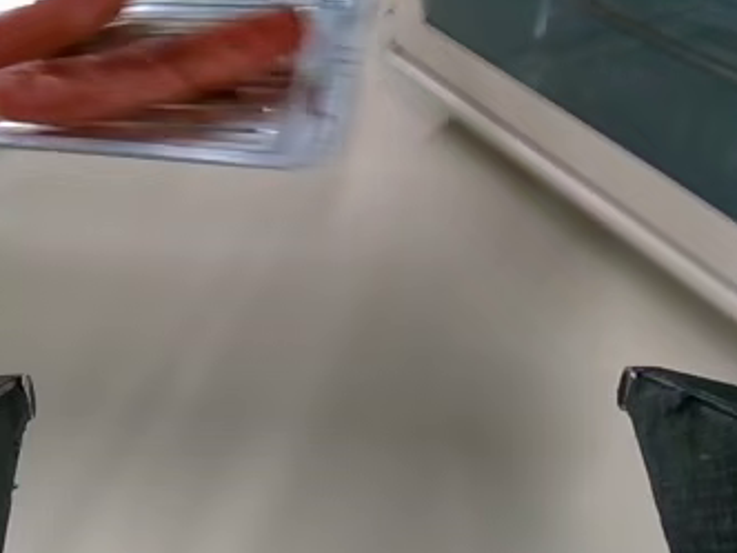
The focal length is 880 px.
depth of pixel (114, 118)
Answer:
around 0.246 m
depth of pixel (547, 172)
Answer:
around 0.323 m
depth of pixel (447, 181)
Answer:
around 0.367 m
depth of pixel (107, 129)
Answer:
around 0.246 m
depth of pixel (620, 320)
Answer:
around 0.295 m
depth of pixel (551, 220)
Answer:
around 0.344 m
